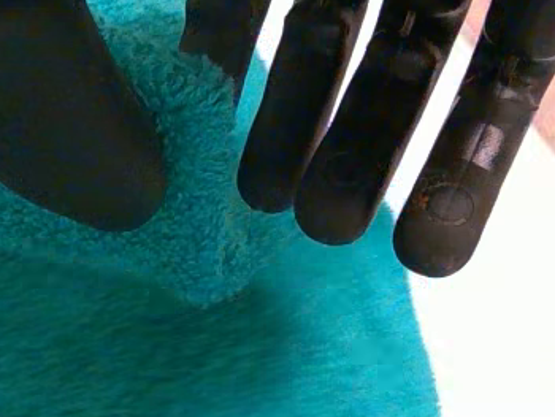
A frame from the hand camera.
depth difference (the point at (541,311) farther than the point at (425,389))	181mm.
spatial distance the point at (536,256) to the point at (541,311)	65mm.
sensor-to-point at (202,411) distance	150mm.
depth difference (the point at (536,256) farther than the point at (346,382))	256mm.
